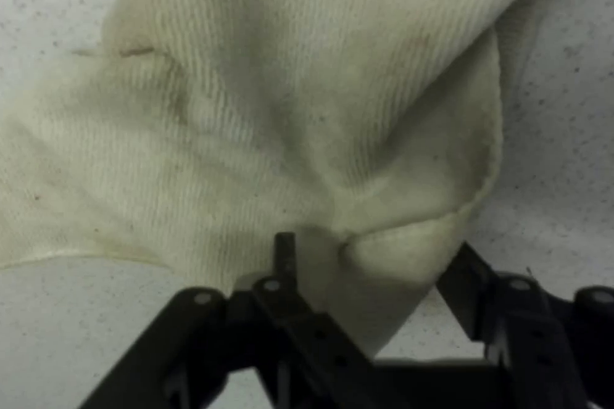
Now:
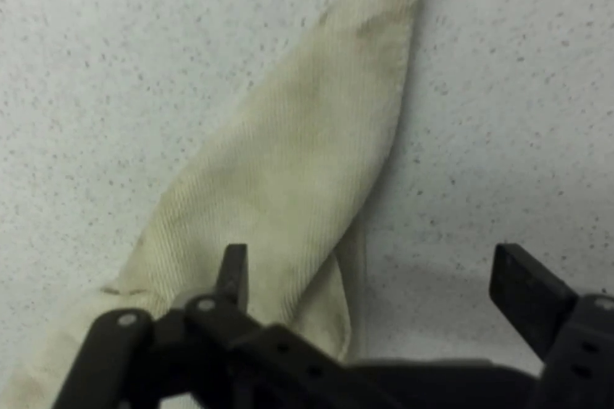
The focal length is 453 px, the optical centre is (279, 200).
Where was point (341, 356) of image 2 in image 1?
[475, 202]
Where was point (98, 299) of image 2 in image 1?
[67, 66]
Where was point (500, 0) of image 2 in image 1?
out of view
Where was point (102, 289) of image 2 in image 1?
[75, 54]
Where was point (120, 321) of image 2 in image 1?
on the gripper
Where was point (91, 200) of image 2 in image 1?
out of view
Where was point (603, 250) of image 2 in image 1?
out of view
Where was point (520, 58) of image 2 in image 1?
out of view
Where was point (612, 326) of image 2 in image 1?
on the gripper
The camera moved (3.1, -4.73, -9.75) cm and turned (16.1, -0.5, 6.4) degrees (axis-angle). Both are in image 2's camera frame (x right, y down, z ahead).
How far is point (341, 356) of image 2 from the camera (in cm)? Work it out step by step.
Match in image 1: (475, 202)
Lens distortion: small
With the camera's turn undone = (475, 202) rotated by (-16.1, 0.5, -6.4) degrees = (493, 309)
Disparity in x = 493 - 341 = 152 px
Pixels from centre = 493 - 279 = 214 px
Depth = (focal length * move right - pixels from centre * move ahead) / disparity = (453 * 3.1 - 214 * (-9.75)) / 152 = (1404.3 - (-2086.5)) / 152 = 3490.8 / 152 = 23.0 cm
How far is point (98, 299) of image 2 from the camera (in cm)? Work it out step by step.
Match in image 1: (67, 66)
Lens distortion: small
With the camera's turn undone = (67, 66) rotated by (-16.1, 0.5, -6.4) degrees = (73, 220)
Disparity in y = 220 - 299 = -79 px
Pixels from centre = 220 - 200 = 20 px
Depth = (focal length * move down - pixels from centre * move ahead) / disparity = (453 * (-4.73) - 20 * (-9.75)) / (-79) = (-2142.69 - (-195)) / (-79) = -1947.69 / (-79) = 24.7 cm
